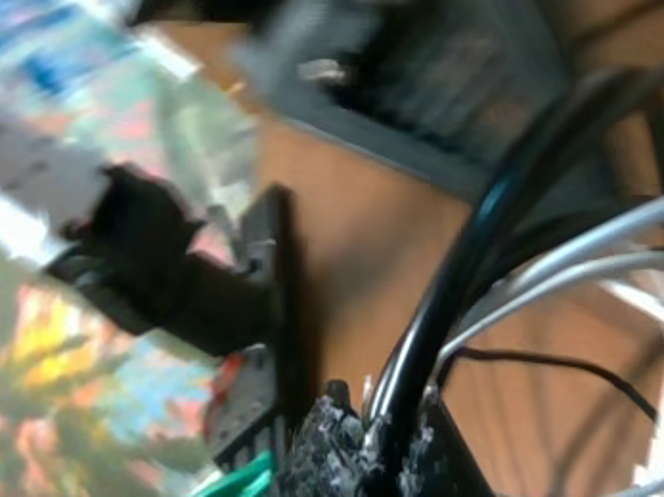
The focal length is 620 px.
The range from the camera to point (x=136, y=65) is 35.6 inches.
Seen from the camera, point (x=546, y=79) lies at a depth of 4.6 inches.
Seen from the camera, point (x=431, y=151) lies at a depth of 5.3 inches.
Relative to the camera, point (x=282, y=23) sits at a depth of 5.1 inches.
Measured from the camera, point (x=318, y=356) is 16.4 inches away.
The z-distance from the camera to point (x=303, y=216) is 22.3 inches.
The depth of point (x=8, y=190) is 14.2 inches.
